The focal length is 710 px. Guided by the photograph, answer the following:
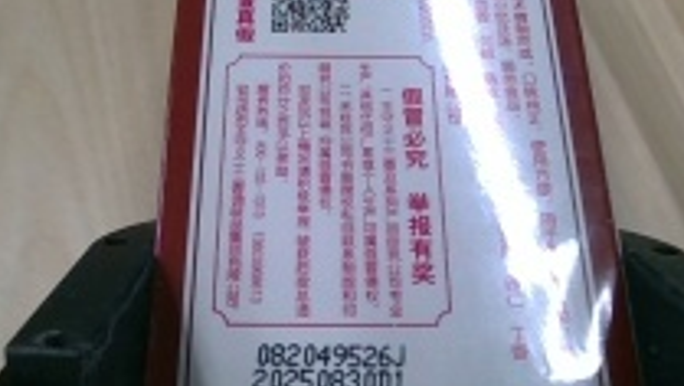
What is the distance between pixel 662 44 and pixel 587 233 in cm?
10.4

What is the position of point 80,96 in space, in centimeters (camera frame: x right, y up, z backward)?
(-5.9, 2.2, -15.9)

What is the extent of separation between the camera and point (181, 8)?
0.290 feet

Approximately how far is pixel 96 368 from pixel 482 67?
0.056 meters

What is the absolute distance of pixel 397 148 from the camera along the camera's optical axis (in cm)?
8.3

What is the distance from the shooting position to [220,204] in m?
0.079

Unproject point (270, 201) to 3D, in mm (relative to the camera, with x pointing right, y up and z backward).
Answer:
(-8, -1, -80)

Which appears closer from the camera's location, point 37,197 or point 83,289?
point 83,289

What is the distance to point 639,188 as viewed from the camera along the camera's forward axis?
5.90 inches

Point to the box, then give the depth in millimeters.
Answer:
(387, 122), 84 millimeters

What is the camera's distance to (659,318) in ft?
0.248

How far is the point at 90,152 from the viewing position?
0.153 meters

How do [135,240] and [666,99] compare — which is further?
[666,99]

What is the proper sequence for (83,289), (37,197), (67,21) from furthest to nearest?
(67,21) → (37,197) → (83,289)

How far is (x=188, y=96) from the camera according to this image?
0.084m

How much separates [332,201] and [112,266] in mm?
25

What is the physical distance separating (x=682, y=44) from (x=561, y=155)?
0.334 ft

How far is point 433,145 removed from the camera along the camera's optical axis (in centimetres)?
8.3
